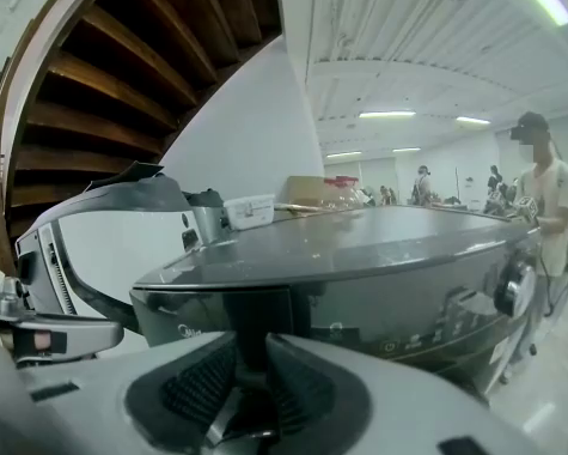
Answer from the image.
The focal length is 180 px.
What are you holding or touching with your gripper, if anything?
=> Nothing clearly held; the jaws are at the appliance's front, and I can't tell if they touch it.
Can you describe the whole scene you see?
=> A dark grey appliance with a control panel and a round knob stands right in front of my gripper, with a white container and a tan box behind it. A wooden staircase curves up on the left beside a white wall. On the right is a bright room with ceiling lights and several people, the nearest wearing a dark cap and a light shirt.
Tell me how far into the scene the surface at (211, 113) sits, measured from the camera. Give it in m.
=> 1.382
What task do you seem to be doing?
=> I seem to be reaching for the front panel of a dark grey appliance, perhaps to operate or open part of it.
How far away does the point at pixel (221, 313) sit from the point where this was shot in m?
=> 0.148
